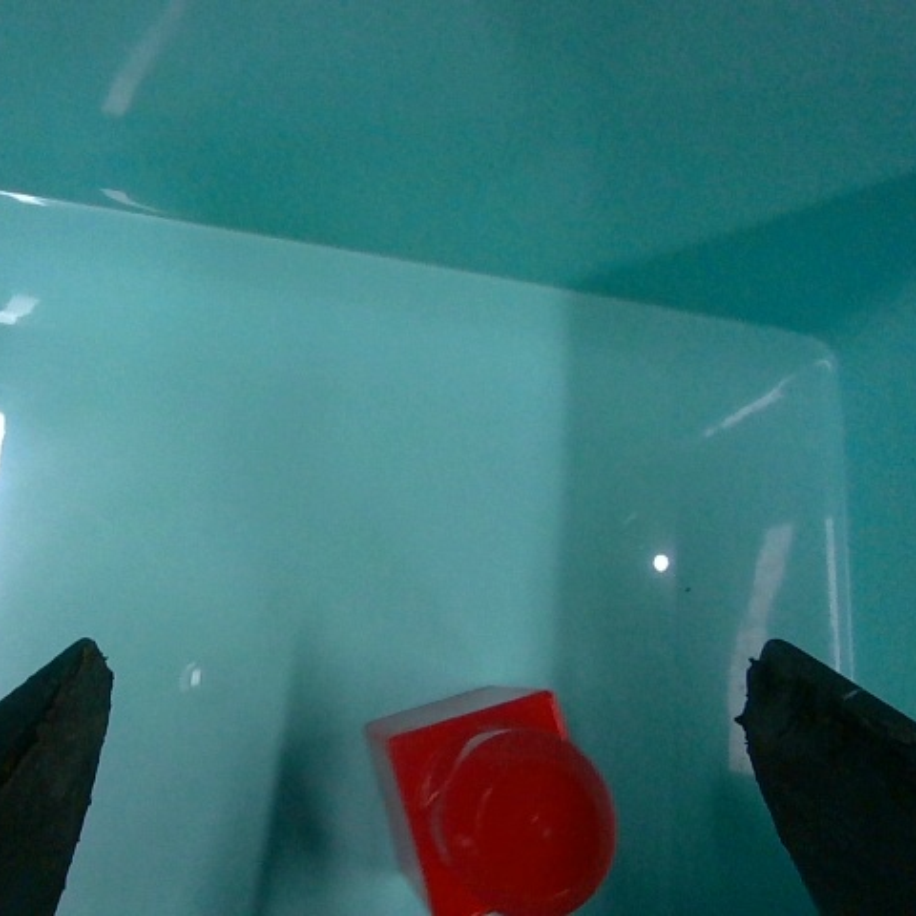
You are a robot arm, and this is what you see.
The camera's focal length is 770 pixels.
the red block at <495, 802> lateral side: right
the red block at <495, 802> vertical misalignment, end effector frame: down 26 millimeters
